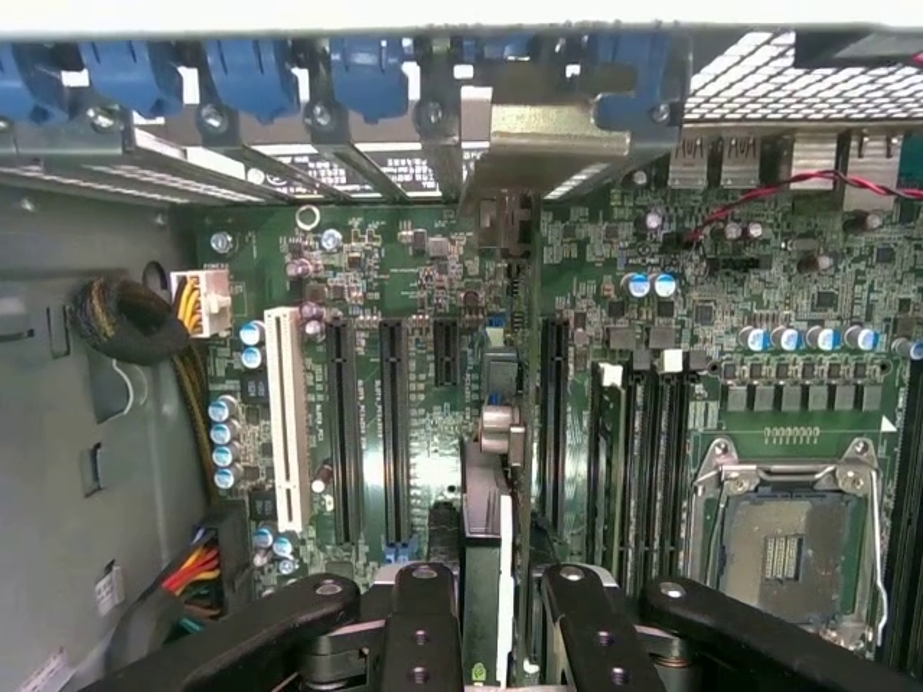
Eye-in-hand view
Operator: Which one is farther, camera-wise: the green motherboard or the gpu?
Options: the gpu | the green motherboard
Robot: the green motherboard
Operator: Please work out how wide the white connector is. Give it in millimeters. No need to be exact.
Robot: 13 mm
Operator: How long is it, the white connector?
Options: 86 mm | 186 mm
Robot: 86 mm
Operator: What's the depth of the square silver processor socket in this frame?
Options: 229 mm | 373 mm
Robot: 229 mm
